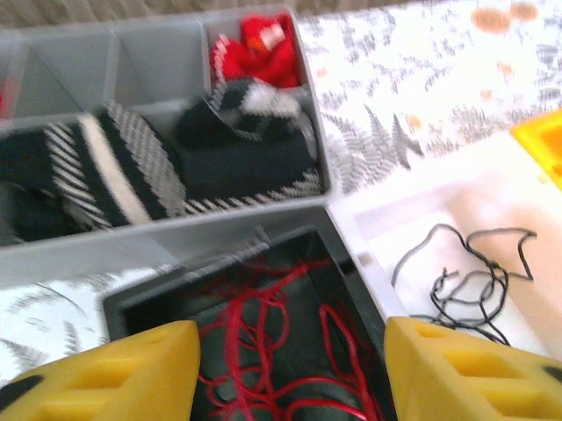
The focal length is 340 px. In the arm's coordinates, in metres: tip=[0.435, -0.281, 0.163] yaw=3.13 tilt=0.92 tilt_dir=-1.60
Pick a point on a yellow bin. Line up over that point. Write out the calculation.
Yellow bin: at (540, 141)
Spot straight below the gripper: (284, 361)
Error right in the image ≈ 0.149 m
Error up in the image ≈ 0.112 m
Image right, in the arm's axes = (cos(yaw), sin(yaw)) = (cos(3.13), sin(3.13)) = (-1.000, 0.012)
Image up, in the arm's axes = (-sin(yaw), cos(yaw)) = (-0.012, -1.000)
Move = error right × image right + error up × image up = 0.149 × (-1.000, 0.012) + 0.112 × (-0.012, -1.000) = (-0.150, -0.110) m
Target = tip + move = (0.435, -0.281) + (-0.150, -0.110) = (0.285, -0.391) m
Distance to move = √((-0.150)² + (-0.110)²) = 0.186 m
Lined up to begin with (within 0.02 m)? 0.186 ≥ 0.02, so no
